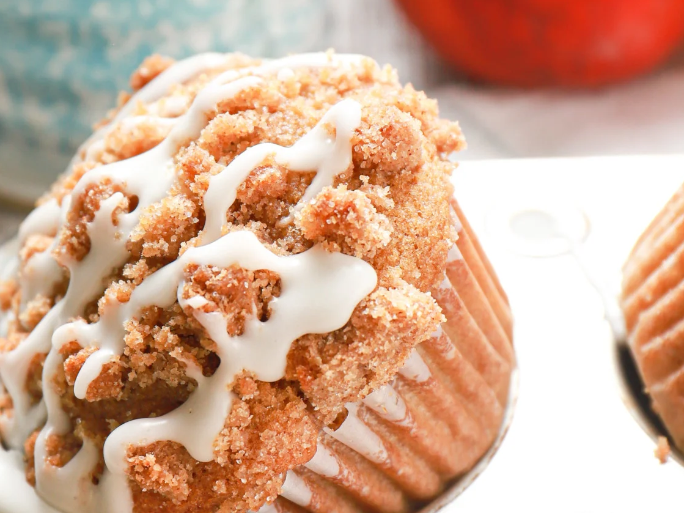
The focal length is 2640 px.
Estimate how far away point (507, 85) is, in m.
0.51
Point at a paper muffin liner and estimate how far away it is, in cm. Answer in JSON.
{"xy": [401, 425], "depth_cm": 37.6}
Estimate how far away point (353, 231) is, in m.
0.36
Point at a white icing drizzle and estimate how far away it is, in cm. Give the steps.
Pixel: (216, 247)
Opposite edges: (38, 491), (329, 54)
Size in pixels = √((329 − 38)² + (491 − 54)²) = 525 px
Actual size ≈ 7.3 cm
Depth = focal length × actual size ÷ size in pixels = 2640 × 7.3 ÷ 525 = 36.7 cm
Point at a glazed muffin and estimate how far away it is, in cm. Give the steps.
Pixel: (247, 308)
Opposite edges: (8, 444), (449, 200)
Size in pixels = √((449 − 8)² + (444 − 200)²) = 504 px
Actual size ≈ 7.0 cm
Depth = focal length × actual size ÷ size in pixels = 2640 × 7.0 ÷ 504 = 36.7 cm
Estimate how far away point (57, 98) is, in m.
0.47
